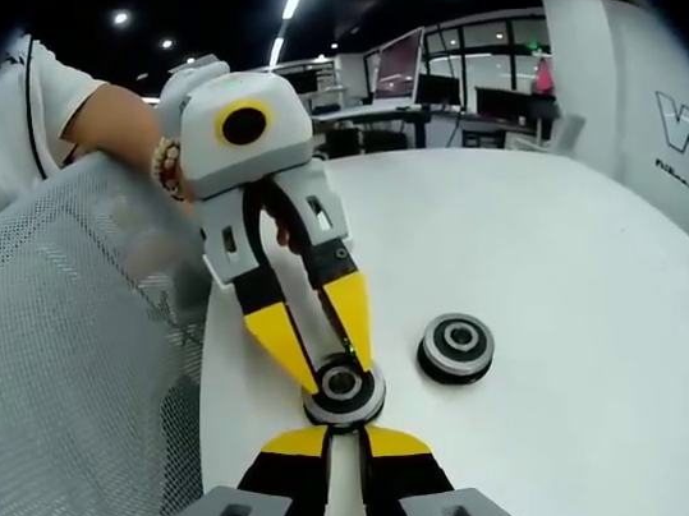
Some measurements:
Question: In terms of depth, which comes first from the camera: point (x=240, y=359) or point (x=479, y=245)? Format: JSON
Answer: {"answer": "point (x=240, y=359)"}

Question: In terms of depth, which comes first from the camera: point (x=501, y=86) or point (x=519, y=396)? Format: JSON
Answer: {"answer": "point (x=519, y=396)"}

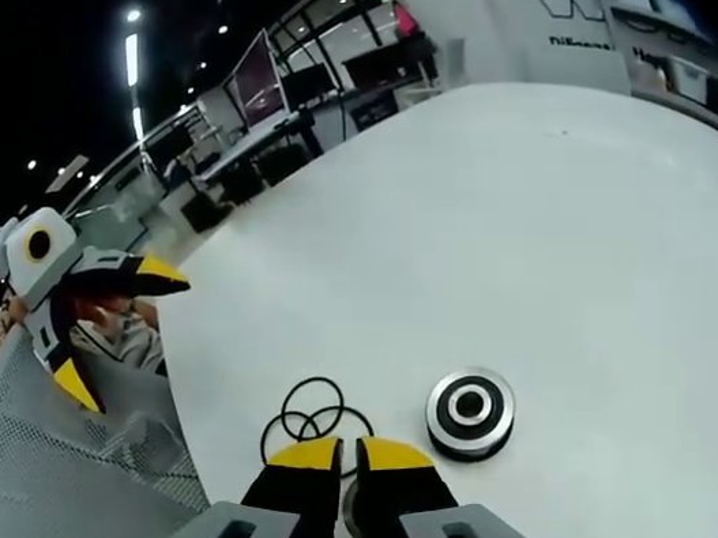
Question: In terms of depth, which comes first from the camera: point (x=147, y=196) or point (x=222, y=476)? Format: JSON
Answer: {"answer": "point (x=222, y=476)"}

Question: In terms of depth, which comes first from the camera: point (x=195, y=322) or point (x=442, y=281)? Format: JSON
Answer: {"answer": "point (x=442, y=281)"}

